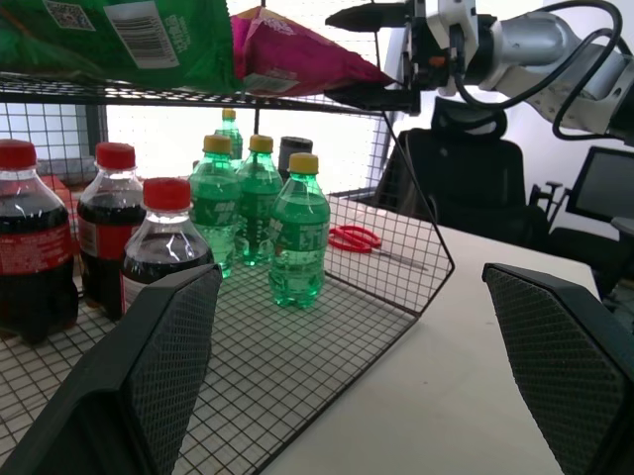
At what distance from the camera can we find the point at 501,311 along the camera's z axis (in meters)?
0.095

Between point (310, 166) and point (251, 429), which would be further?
point (310, 166)

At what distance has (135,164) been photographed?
0.326m

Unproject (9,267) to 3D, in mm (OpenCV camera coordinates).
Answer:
(-224, 20, 279)

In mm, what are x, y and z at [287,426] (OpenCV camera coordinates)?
(-21, 133, 277)

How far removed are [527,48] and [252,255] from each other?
35.9 cm

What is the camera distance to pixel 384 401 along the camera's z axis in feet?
1.026

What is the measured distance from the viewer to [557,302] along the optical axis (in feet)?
0.243

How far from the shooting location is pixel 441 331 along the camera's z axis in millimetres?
421

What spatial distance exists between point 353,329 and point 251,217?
178mm

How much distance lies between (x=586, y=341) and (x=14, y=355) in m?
0.382

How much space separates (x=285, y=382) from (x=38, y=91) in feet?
0.843

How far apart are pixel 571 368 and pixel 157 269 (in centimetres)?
23.4

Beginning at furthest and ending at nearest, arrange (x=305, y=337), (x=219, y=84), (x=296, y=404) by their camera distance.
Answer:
(x=305, y=337)
(x=296, y=404)
(x=219, y=84)

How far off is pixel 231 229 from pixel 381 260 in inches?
9.49

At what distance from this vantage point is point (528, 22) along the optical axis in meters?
0.319

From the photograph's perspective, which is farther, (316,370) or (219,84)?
(316,370)

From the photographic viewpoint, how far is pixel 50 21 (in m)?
0.169

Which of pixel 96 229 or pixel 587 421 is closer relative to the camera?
pixel 587 421

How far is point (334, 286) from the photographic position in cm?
48.5

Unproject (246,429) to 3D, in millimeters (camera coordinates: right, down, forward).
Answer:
(-49, 133, 271)

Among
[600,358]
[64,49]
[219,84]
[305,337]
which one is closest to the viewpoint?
[600,358]

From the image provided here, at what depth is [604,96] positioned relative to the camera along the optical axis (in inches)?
12.69
